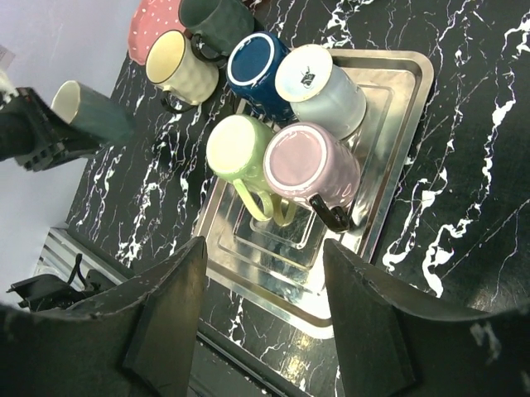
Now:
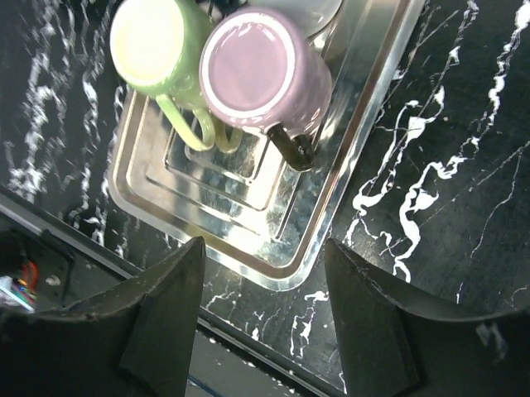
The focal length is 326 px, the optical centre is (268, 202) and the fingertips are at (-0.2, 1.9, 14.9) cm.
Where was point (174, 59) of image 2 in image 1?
[247, 156]
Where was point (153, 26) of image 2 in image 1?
[235, 137]
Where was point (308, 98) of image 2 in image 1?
[339, 176]
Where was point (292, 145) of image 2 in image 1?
[330, 212]
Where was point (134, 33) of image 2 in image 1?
[222, 141]
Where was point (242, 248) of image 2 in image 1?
[293, 302]
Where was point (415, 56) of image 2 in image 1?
[421, 148]
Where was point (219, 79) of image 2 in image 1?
[276, 167]
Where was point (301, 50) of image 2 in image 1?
[330, 145]
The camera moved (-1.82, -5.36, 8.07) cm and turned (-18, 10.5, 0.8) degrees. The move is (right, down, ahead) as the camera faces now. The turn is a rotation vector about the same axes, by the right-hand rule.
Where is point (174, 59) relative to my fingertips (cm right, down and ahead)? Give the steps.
Same point in image 1: (247, 156)
Lens distortion: small, but the parallax is too slight for a reliable depth
Depth ≈ 24.0 cm
Right of the camera ≈ -7.0 cm
Down from the camera ≈ -10.7 cm
Offset = (right, down, depth) − fingertips = (-7.0, -10.7, 24.0) − (-0.2, 1.9, 14.9) = (-6.8, -12.6, 9.1) cm
Between the fingers? no
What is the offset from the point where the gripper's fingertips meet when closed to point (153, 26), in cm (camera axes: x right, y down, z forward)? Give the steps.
Same point in image 1: (235, 137)
Lens distortion: small, but the parallax is too slight for a reliable depth
Depth ≈ 24.3 cm
Right of the camera ≈ -8.7 cm
Down from the camera ≈ -13.3 cm
Offset = (right, down, depth) − fingertips = (-8.7, -13.3, 24.3) − (-0.2, 1.9, 14.9) = (-8.5, -15.2, 9.4) cm
Between the fingers? no
